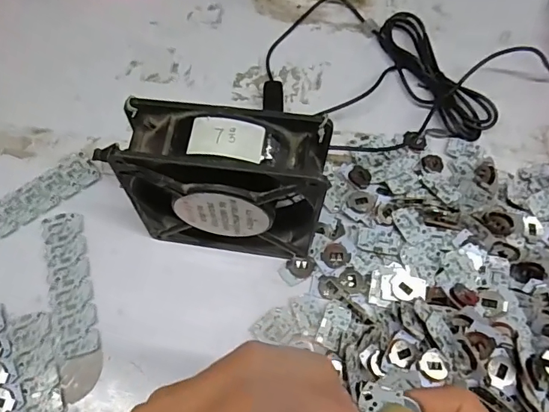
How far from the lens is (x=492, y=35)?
0.461 meters

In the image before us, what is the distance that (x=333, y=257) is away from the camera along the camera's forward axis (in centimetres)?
33.7

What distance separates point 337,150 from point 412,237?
0.097 metres

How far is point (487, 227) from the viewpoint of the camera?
1.115 feet

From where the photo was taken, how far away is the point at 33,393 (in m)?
0.281

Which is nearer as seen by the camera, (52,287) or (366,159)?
(52,287)

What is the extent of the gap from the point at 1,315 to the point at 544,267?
381 millimetres

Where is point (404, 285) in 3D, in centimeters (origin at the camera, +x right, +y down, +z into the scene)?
(9.0, 5.7, 32.5)

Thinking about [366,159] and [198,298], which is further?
[366,159]

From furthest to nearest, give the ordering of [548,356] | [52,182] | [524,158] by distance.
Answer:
1. [524,158]
2. [52,182]
3. [548,356]

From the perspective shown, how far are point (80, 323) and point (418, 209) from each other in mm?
262

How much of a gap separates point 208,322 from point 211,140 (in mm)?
143

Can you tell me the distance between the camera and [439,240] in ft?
1.135

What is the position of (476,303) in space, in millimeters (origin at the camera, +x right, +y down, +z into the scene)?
(134, 66, 314)

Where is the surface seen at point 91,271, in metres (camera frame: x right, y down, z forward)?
(-0.137, 0.049, 0.325)

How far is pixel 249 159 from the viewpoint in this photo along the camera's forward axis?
0.241 meters

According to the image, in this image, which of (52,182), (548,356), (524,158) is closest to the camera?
(548,356)

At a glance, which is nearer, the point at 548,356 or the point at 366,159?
the point at 548,356

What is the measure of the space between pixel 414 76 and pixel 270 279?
23.0cm

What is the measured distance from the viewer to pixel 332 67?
1.412 feet

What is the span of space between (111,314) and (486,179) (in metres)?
0.297

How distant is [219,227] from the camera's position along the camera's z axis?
11.92 inches

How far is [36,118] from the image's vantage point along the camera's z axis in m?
0.385
